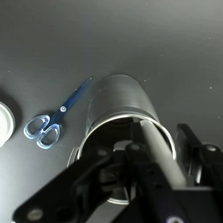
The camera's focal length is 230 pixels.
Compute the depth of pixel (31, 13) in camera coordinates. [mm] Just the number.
378

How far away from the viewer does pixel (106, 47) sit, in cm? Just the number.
39.1

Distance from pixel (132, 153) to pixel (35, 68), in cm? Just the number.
33.1

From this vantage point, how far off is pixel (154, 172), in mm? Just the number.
96

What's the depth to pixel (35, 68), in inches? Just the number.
15.8

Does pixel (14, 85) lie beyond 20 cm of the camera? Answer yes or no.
Yes.

